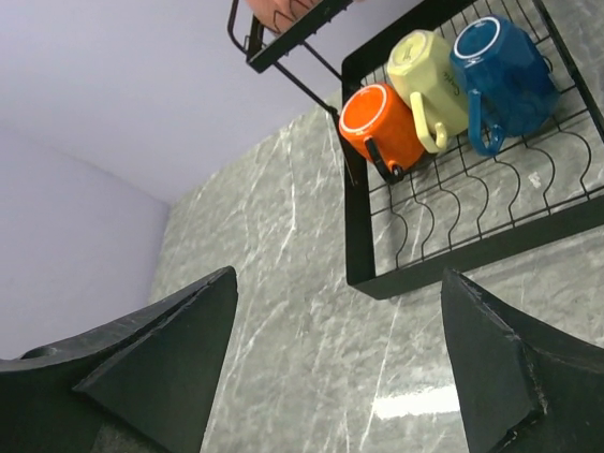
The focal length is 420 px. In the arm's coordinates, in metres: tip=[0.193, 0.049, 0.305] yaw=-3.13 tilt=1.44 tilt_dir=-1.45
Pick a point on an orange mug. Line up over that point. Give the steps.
Orange mug: pixel (376, 121)
Spot straight below the gripper: (581, 390)
Error right in the picture ≈ -0.120 m
Error up in the picture ≈ 0.293 m
Picture right, in the arm's axes = (cos(yaw), sin(yaw)) = (cos(-3.13), sin(-3.13)) = (-1.000, -0.012)
Picture up, in the arm's axes = (-sin(yaw), cos(yaw)) = (0.012, -1.000)
Move = error right * picture right + error up * picture up = -0.120 * (-1.000, -0.012) + 0.293 * (0.012, -1.000) = (0.124, -0.292) m
Goal = tip + move = (0.193, 0.049) + (0.124, -0.292) = (0.317, -0.243) m
Distance to move = sqrt(0.124^2 + (-0.292)^2) = 0.317 m
Lined up before moving (within 0.02 m)? 0.317 >= 0.02, so no
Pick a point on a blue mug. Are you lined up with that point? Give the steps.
Blue mug: pixel (499, 66)
Spot straight below the gripper: (581, 390)
Error right in the picture ≈ 0.029 m (measured parallel to the ground, though from here the point appears left of the landing spot)
Error up in the picture ≈ 0.265 m
Picture right, in the arm's axes = (cos(yaw), sin(yaw)) = (cos(-3.13), sin(-3.13)) = (-1.000, -0.012)
Picture up, in the arm's axes = (-sin(yaw), cos(yaw)) = (0.012, -1.000)
Move = error right * picture right + error up * picture up = 0.029 * (-1.000, -0.012) + 0.265 * (0.012, -1.000) = (-0.026, -0.265) m
Goal = tip + move = (0.193, 0.049) + (-0.026, -0.265) = (0.167, -0.216) m
Distance to move = sqrt((-0.026)^2 + (-0.265)^2) = 0.266 m
Lined up (within 0.02 m)? 0.266 >= 0.02, so no
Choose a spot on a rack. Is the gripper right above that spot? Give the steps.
Rack: pixel (468, 210)
Spot straight below the gripper: (581, 390)
Error right in the picture ≈ -0.073 m
Error up in the picture ≈ 0.207 m
Picture right, in the arm's axes = (cos(yaw), sin(yaw)) = (cos(-3.13), sin(-3.13)) = (-1.000, -0.012)
Picture up, in the arm's axes = (-sin(yaw), cos(yaw)) = (0.012, -1.000)
Move = error right * picture right + error up * picture up = -0.073 * (-1.000, -0.012) + 0.207 * (0.012, -1.000) = (0.075, -0.206) m
Goal = tip + move = (0.193, 0.049) + (0.075, -0.206) = (0.268, -0.157) m
Distance to move = sqrt(0.075^2 + (-0.206)^2) = 0.219 m
Lined up (within 0.02 m)? 0.219 >= 0.02, so no
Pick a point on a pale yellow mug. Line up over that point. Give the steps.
Pale yellow mug: pixel (418, 68)
Spot straight below the gripper: (581, 390)
Error right in the picture ≈ -0.046 m
Error up in the picture ≈ 0.310 m
Picture right, in the arm's axes = (cos(yaw), sin(yaw)) = (cos(-3.13), sin(-3.13)) = (-1.000, -0.012)
Picture up, in the arm's axes = (-sin(yaw), cos(yaw)) = (0.012, -1.000)
Move = error right * picture right + error up * picture up = -0.046 * (-1.000, -0.012) + 0.310 * (0.012, -1.000) = (0.050, -0.309) m
Goal = tip + move = (0.193, 0.049) + (0.050, -0.309) = (0.243, -0.260) m
Distance to move = sqrt(0.050^2 + (-0.309)^2) = 0.313 m
Lined up before moving (within 0.02 m)? 0.313 >= 0.02, so no
